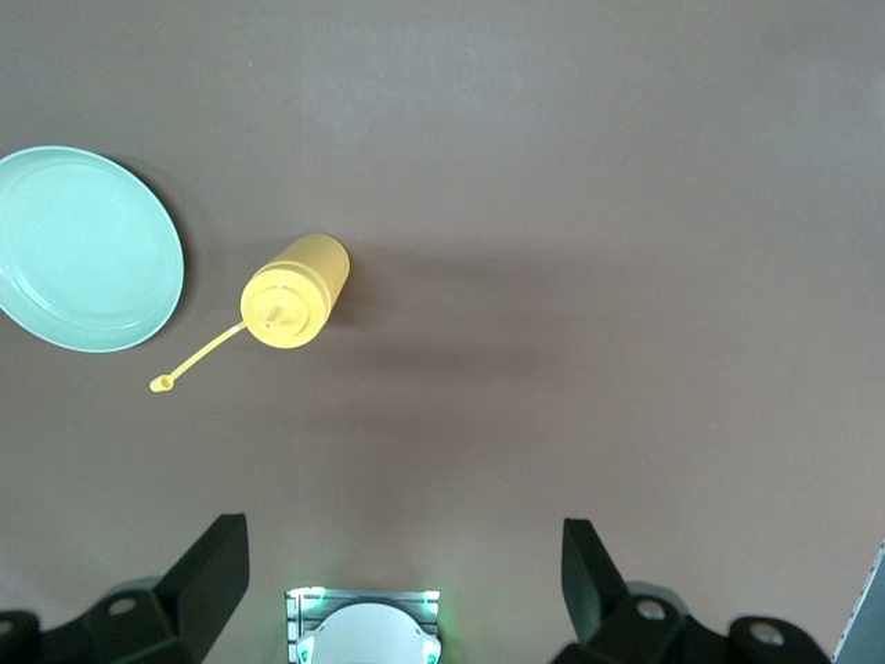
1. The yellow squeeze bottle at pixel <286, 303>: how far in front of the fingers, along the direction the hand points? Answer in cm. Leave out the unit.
22.5
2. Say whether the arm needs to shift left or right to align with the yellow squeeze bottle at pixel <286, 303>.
left
